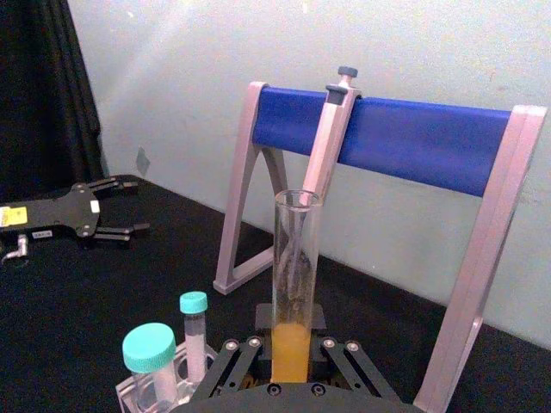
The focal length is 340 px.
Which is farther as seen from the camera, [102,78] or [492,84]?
[102,78]

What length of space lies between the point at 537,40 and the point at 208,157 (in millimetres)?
533

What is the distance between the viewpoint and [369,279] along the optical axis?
503 mm

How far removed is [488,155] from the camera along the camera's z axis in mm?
262

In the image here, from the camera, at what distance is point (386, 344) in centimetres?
38.8

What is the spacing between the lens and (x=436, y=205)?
42.2 cm

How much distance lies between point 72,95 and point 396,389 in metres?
0.999

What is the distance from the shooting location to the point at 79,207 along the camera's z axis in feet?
1.292

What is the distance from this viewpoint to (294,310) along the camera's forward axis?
4.96 inches

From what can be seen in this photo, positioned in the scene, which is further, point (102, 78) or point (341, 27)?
point (102, 78)

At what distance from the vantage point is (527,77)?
32.5cm

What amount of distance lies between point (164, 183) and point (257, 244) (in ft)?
1.173

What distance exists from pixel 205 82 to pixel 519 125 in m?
0.516

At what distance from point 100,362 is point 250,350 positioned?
30.8cm

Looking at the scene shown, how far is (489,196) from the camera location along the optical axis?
26.0cm

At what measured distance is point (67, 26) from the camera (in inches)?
33.99

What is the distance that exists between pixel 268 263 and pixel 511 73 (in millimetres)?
380

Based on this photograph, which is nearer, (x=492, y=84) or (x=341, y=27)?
(x=492, y=84)

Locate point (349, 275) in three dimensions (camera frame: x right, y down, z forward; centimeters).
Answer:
(11.5, 10.4, 50.9)

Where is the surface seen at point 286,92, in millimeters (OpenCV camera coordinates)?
(15, -130, 384)

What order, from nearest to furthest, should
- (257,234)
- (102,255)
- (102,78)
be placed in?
(102,255) → (257,234) → (102,78)

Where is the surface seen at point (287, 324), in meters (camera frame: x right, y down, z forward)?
(0.005, 0.045, 0.129)

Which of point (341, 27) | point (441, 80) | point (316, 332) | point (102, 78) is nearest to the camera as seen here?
point (316, 332)
